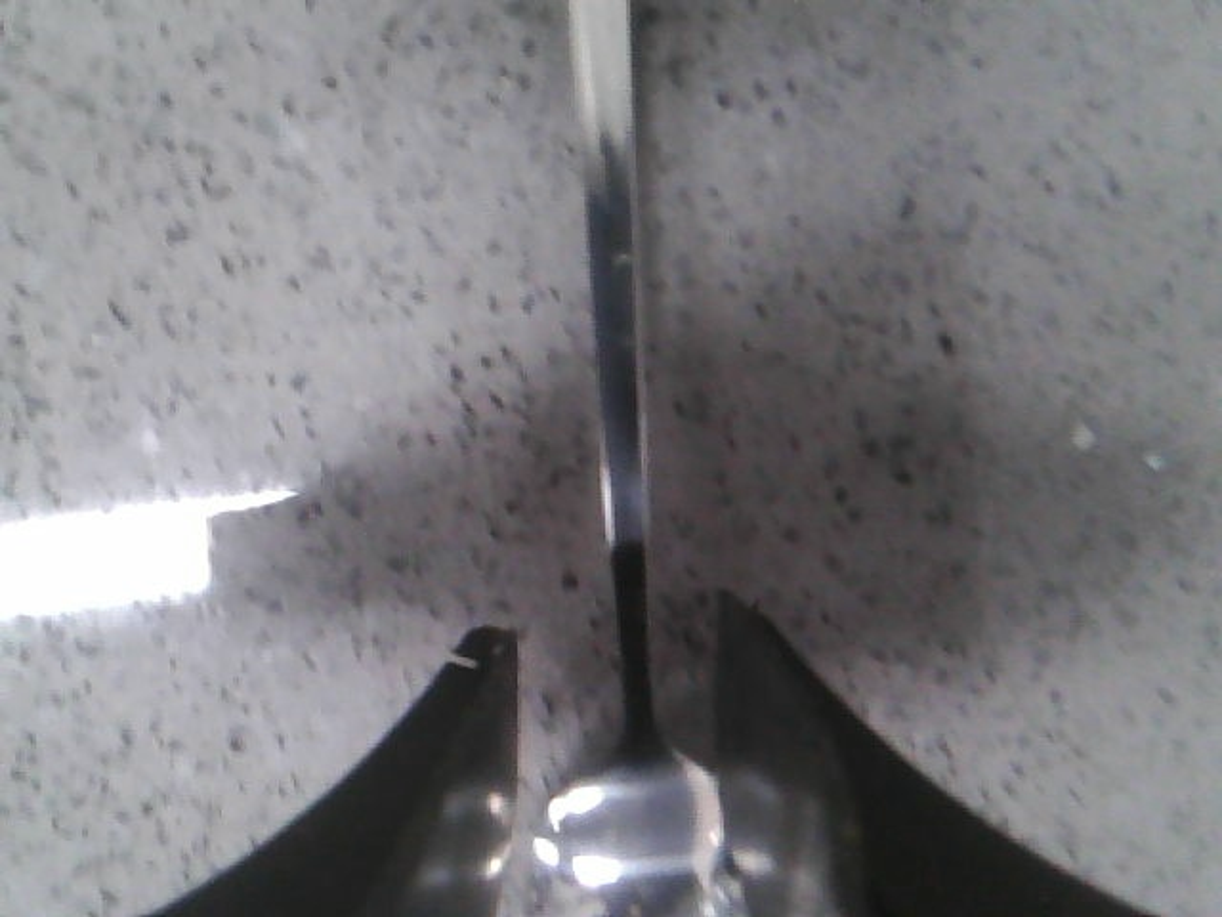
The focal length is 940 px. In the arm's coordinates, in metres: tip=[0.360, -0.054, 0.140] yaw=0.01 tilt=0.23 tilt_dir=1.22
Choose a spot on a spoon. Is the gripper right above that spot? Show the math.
Spoon: at (634, 830)
Going straight down, the gripper lands at: (611, 615)
Error right in the image ≈ 0.003 m
Error up in the image ≈ -0.036 m
Image right, in the arm's axes = (cos(yaw), sin(yaw)) = (cos(0.01), sin(0.01)) = (1.000, 0.010)
Image up, in the arm's axes = (-sin(yaw), cos(yaw)) = (-0.010, 1.000)
Move = error right × image right + error up × image up = 0.003 × (1.000, 0.010) + (-0.036) × (-0.010, 1.000) = (0.003, -0.036) m
Target = tip + move = (0.360, -0.054) + (0.003, -0.036) = (0.363, -0.090) m
Distance to move = √(0.003² + (-0.036)²) = 0.036 m
Lined up (within 0.02 m)? 0.036 ≥ 0.02, so no
